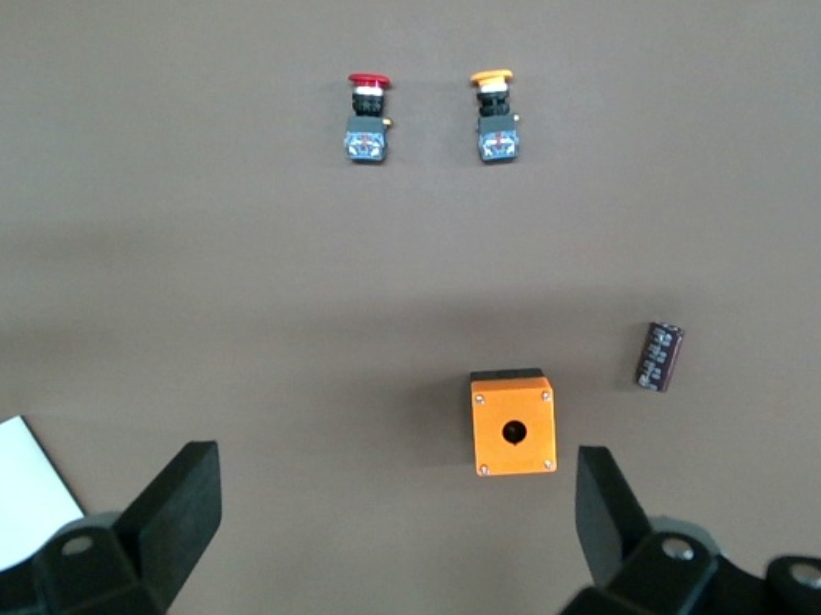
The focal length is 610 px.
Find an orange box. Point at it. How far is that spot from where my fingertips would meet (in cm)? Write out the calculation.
Where the fingertips would meet: pixel (404, 461), depth ≈ 16.4 cm
Orange box: pixel (511, 398), depth ≈ 53.7 cm
Forward = object depth − fingertip depth = 53.7 − 16.4 = 37.3 cm
Right of the fingertips ≈ 7.0 cm
Down from the fingertips ≈ 8.0 cm
Straight-line distance = √(forward² + right² + down²) = √(37.3² + 7.0² + 8.0²) = 38.8 cm
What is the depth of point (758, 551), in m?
0.611
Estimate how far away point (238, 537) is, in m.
0.617
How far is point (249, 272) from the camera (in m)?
0.595
